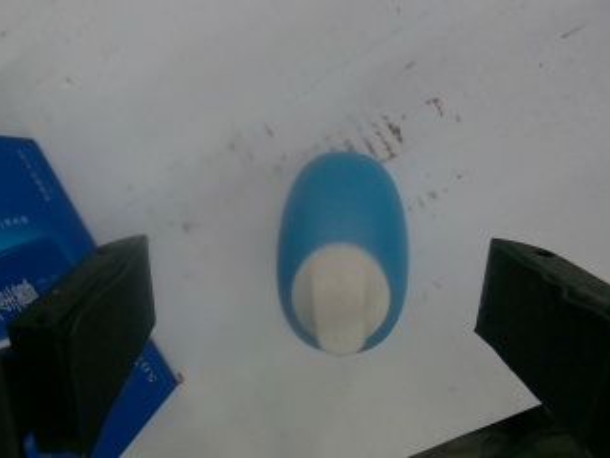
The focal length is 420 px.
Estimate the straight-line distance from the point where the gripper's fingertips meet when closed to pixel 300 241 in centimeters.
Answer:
4.3

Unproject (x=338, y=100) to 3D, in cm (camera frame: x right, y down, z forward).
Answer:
(2.4, -9.6, 31.2)

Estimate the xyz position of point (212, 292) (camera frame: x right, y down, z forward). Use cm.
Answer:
(-7.8, 5.4, 34.2)

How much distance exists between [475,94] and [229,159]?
0.187m

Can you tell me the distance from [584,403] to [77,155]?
1.202 ft

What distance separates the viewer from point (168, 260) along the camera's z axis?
34.1cm

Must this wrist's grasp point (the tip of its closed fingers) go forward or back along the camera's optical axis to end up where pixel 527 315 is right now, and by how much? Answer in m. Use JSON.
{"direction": "back", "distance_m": 0.028}

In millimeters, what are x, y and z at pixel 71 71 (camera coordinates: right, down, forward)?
(-192, -129, 325)

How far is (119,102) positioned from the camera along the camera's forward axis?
325 mm

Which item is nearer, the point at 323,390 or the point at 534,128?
the point at 534,128

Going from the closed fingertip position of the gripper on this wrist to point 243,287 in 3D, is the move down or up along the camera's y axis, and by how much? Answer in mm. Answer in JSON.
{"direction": "down", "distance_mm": 40}

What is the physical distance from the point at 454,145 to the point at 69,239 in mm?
304

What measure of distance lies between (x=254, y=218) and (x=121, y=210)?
0.115 meters

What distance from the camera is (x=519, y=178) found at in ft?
1.019

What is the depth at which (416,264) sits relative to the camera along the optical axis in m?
0.326

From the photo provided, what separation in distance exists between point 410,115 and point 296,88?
0.087 metres

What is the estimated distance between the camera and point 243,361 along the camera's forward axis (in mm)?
349

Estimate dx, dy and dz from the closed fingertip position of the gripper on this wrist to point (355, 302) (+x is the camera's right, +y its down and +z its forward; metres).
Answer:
(0.015, 0.016, 0.018)

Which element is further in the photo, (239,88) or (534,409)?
(534,409)

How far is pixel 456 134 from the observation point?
309 millimetres

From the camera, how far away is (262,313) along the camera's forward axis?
0.342m

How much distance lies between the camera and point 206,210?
33.3cm

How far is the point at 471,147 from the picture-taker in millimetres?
310

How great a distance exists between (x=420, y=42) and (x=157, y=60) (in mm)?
199

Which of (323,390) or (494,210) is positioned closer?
(494,210)
